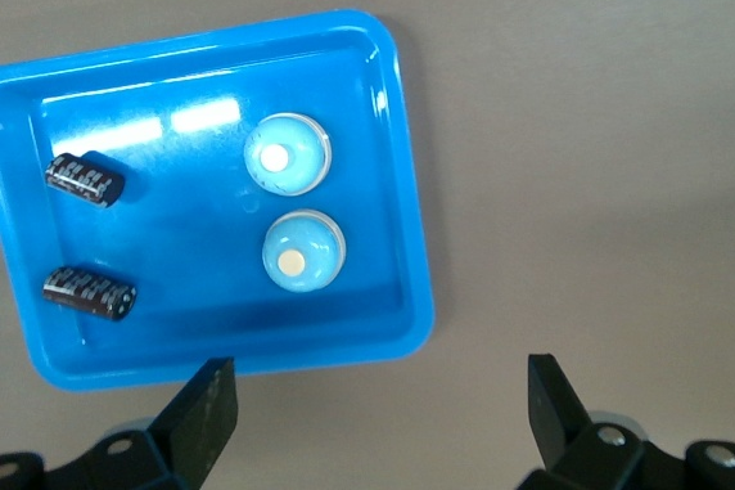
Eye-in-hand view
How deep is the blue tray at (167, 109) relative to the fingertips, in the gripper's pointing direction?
Roughly 24.9 centimetres.
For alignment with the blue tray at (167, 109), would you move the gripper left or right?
From what I can see, left.
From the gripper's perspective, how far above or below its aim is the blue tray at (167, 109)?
It's 9.1 centimetres up.
